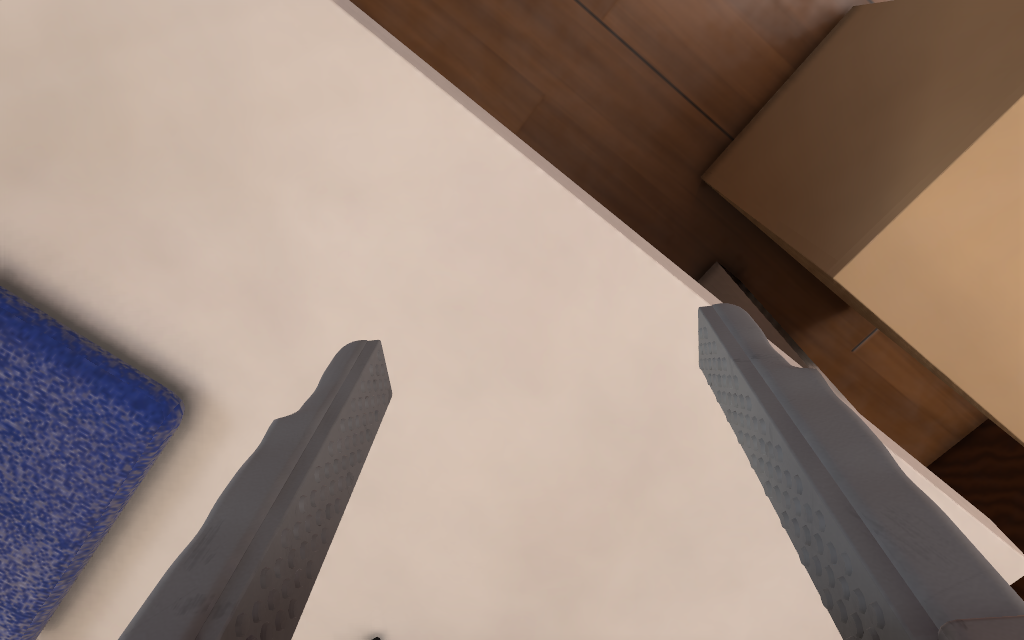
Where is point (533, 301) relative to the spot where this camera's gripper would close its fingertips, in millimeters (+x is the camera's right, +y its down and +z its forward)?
(8, -21, 279)

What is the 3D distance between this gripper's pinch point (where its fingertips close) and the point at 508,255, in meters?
0.272

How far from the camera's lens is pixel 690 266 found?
46.47 inches

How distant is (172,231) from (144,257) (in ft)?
0.098

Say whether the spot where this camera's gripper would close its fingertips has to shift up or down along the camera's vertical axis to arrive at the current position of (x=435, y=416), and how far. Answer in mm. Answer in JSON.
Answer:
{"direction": "down", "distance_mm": 64}

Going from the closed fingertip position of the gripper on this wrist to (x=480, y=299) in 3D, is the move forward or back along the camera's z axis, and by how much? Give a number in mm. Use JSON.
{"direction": "forward", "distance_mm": 279}

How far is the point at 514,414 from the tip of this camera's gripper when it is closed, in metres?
0.320

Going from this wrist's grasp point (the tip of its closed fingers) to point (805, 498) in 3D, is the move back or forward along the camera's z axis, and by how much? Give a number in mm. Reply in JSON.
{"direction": "back", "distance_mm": 70}

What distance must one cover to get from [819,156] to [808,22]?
0.362 metres

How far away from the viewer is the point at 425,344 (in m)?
0.462

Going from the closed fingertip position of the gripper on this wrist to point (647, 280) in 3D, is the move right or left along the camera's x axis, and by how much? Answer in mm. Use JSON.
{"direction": "right", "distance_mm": 85}

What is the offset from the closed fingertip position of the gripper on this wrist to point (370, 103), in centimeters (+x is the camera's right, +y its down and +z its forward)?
(-9.5, -14.3, 23.2)

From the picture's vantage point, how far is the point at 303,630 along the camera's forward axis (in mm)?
574

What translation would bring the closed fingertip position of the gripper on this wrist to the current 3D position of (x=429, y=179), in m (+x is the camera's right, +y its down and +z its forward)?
(-0.061, -0.099, 0.248)

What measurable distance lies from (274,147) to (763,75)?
0.900m

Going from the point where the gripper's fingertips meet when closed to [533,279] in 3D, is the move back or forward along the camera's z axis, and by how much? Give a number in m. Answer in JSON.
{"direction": "forward", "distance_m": 0.272}

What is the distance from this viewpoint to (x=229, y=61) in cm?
39.3

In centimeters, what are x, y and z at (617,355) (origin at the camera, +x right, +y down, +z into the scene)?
(7.5, 2.5, 46.0)

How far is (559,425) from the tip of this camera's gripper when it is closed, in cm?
32.5

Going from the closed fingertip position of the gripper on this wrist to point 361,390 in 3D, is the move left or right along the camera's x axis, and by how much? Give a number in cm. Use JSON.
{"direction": "left", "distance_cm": 4.2}
